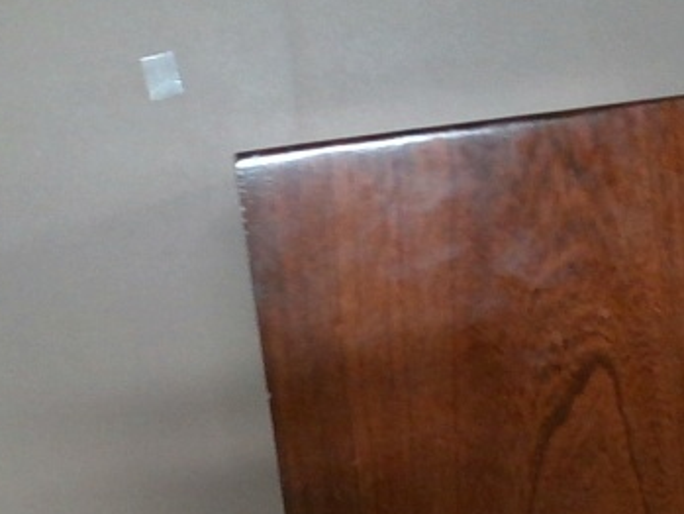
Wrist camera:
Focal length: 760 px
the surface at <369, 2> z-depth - 21.8 in.
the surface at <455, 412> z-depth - 14.2 in.
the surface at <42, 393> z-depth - 21.8 in.
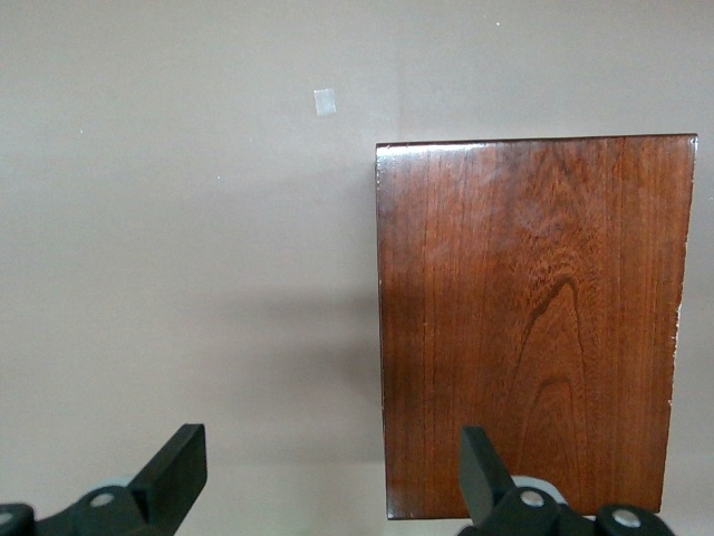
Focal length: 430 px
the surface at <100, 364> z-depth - 23.8 in.
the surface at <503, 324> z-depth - 14.6 in.
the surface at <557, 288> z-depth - 14.3 in.
